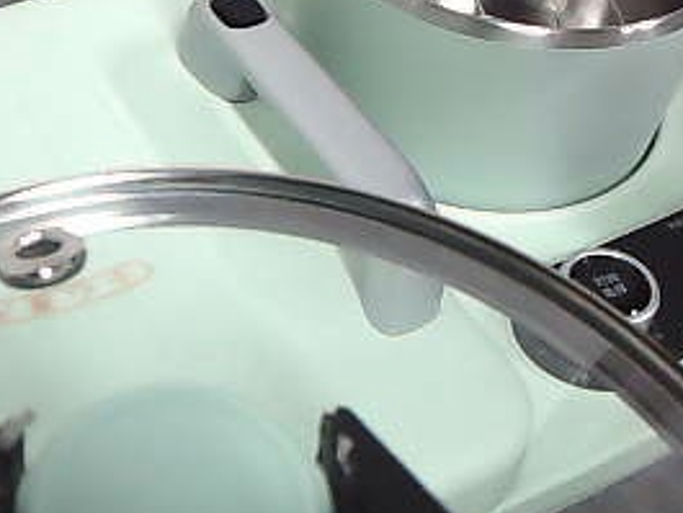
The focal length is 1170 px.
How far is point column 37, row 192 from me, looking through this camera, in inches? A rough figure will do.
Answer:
7 inches
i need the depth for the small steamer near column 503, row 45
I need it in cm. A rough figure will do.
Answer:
39 centimeters
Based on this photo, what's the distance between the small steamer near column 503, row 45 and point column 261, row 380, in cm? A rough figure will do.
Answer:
14 centimeters
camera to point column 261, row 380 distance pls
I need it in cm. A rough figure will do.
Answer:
35 centimeters
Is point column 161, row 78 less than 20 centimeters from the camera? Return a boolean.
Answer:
false
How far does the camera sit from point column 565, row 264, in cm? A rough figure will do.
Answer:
42 centimeters
